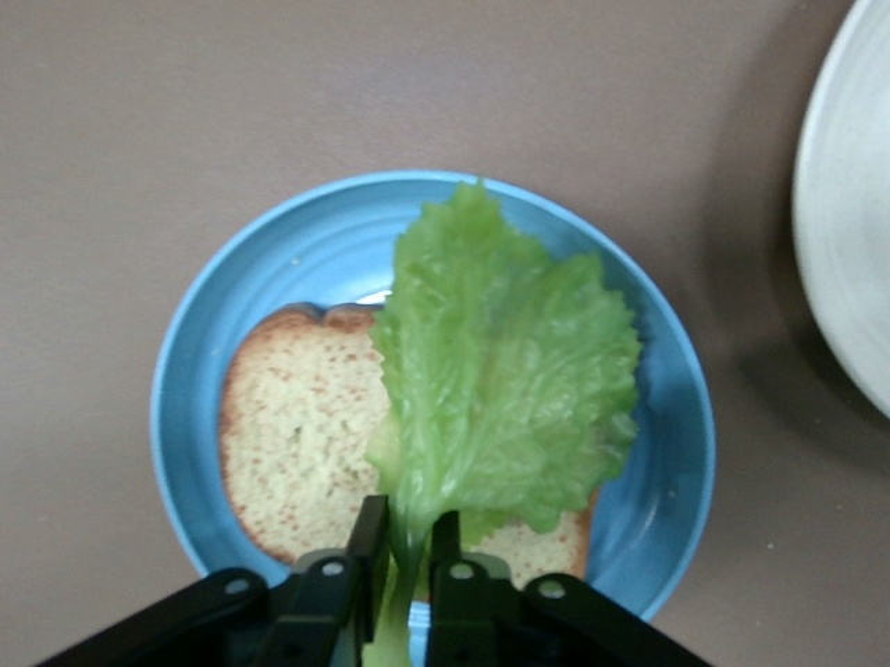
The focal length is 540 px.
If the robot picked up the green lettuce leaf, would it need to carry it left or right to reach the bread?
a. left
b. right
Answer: a. left
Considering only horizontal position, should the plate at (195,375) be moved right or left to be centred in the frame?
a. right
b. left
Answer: a. right
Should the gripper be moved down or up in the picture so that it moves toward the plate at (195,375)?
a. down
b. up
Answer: b. up
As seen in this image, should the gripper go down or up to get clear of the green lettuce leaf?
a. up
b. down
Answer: b. down
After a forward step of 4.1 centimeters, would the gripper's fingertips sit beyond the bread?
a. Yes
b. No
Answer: a. Yes
